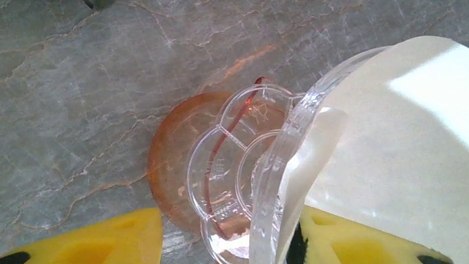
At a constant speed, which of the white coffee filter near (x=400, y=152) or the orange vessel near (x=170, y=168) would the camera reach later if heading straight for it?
the orange vessel
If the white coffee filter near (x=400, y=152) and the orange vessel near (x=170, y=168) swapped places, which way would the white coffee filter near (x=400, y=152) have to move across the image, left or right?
left
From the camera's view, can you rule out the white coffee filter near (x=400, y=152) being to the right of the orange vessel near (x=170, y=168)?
no
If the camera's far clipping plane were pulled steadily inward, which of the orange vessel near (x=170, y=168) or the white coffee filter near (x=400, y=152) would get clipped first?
the orange vessel
